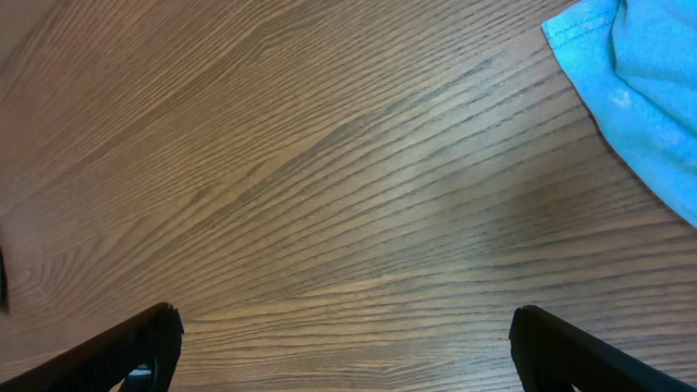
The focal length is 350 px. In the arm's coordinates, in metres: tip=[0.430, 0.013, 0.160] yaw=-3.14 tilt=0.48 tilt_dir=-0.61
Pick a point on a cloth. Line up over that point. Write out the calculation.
Cloth: at (623, 41)
Where the gripper would land: (440, 209)
Error right in the picture ≈ 0.091 m
Error up in the picture ≈ 0.100 m
Picture right, in the arm's axes = (cos(yaw), sin(yaw)) = (cos(-3.14), sin(-3.14)) = (-1.000, -0.002)
Picture up, in the arm's axes = (-sin(yaw), cos(yaw)) = (0.002, -1.000)
Move = error right × picture right + error up × picture up = 0.091 × (-1.000, -0.002) + 0.100 × (0.002, -1.000) = (-0.091, -0.100) m
Target = tip + move = (0.430, 0.013) + (-0.091, -0.100) = (0.339, -0.087) m
Length of the move = √((-0.091)² + (-0.100)²) = 0.135 m
Lined up before moving (within 0.02 m)? 0.135 ≥ 0.02, so no
